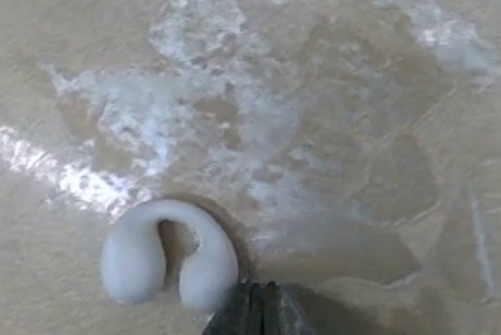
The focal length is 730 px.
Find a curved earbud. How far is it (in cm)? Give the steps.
Pixel: (134, 265)
Edge pixels: (104, 246), (238, 262)
Apparent size = √((238 - 104)² + (262 - 246)²) = 135 px
True size ≈ 2.8 cm
Depth = focal length × true size / apparent size = 730 × 2.8 / 135 = 15.1 cm
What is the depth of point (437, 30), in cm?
13.9
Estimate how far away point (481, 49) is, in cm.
13.8
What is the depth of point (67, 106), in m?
0.16
